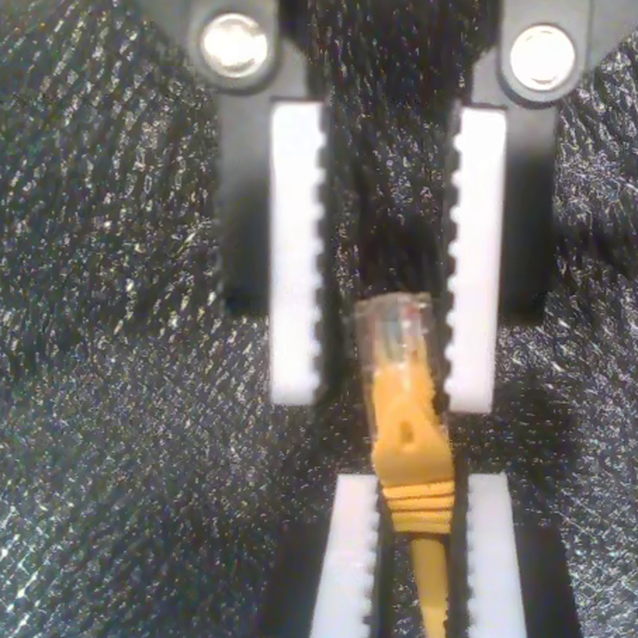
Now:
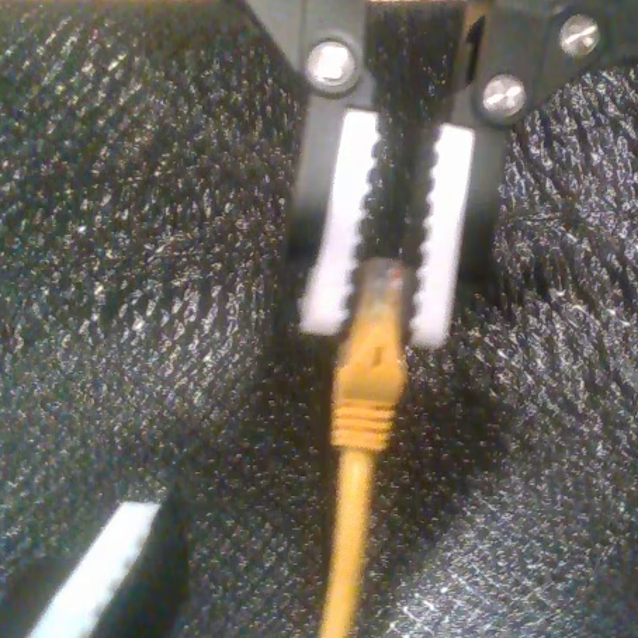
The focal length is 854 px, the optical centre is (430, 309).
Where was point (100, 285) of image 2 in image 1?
[131, 282]
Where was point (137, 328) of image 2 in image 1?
[172, 324]
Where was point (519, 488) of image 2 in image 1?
[593, 469]
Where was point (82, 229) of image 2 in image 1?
[107, 225]
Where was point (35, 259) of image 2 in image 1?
[63, 259]
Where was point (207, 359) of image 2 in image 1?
[247, 351]
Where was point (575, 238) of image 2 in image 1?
[637, 188]
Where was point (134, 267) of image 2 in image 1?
[164, 260]
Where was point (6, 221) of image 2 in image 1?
[30, 223]
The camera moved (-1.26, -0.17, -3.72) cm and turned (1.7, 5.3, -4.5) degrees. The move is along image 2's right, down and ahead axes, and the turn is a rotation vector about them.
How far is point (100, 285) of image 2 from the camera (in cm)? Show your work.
Match in image 1: (131, 282)
Lens distortion: small
With the camera's turn undone = (131, 282) rotated by (-1.7, -5.3, 4.5) degrees = (42, 279)
Disparity in x = 42 - 100 = -58 px
Pixels from centre = 42 - 430 = -388 px
Depth = (focal length * move right - pixels from centre * move ahead) / disparity = (854 * (-1.26) - (-388) * (-3.72)) / (-58) = (-1076.04 - 1443.36) / (-58) = -2519.4 / (-58) = 43.4 cm
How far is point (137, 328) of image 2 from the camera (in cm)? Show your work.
Match in image 1: (172, 324)
Lens distortion: small
With the camera's turn undone = (172, 324) rotated by (-1.7, -5.3, 4.5) degrees = (82, 326)
Disparity in x = 82 - 137 = -55 px
Pixels from centre = 82 - 430 = -348 px
Depth = (focal length * move right - pixels from centre * move ahead) / disparity = (854 * (-1.26) - (-348) * (-3.72)) / (-55) = (-1076.04 - 1294.56) / (-55) = -2370.6 / (-55) = 43.1 cm
